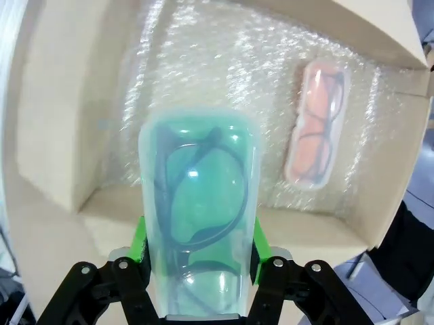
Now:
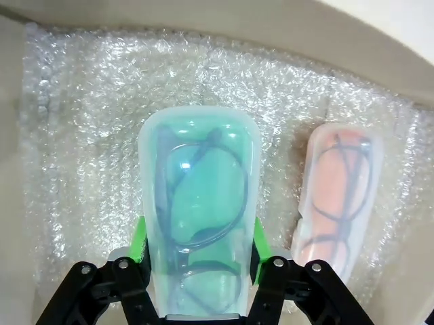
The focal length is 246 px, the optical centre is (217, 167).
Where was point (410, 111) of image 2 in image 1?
[373, 65]
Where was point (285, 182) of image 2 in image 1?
[290, 94]
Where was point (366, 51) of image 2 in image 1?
[338, 18]
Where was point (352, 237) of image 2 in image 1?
[334, 134]
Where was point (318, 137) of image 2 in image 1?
[311, 66]
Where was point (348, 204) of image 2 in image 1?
[330, 110]
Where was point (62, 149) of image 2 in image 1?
[151, 55]
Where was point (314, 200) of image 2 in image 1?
[308, 103]
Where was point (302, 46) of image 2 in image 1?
[304, 14]
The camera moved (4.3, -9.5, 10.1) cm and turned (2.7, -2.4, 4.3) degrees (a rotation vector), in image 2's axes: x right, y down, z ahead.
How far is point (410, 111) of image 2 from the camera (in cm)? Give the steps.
Same point in image 1: (373, 65)
Lens distortion: too large to triangulate
Estimated depth: about 17.0 cm
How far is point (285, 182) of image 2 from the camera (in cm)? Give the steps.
Same point in image 1: (290, 94)
Lens distortion: too large to triangulate
Estimated depth: about 18.2 cm
